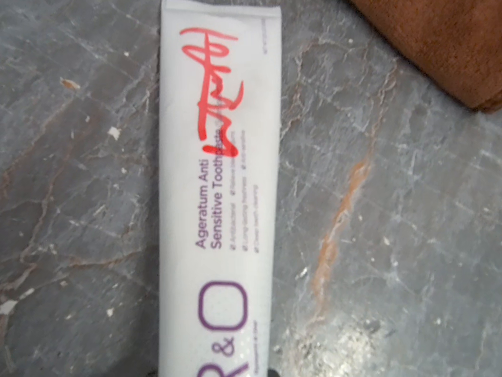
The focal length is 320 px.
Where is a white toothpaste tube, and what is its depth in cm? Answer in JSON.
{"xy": [220, 42], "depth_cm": 12.3}
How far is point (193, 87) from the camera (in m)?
0.115
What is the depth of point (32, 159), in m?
0.110
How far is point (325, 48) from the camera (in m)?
0.134
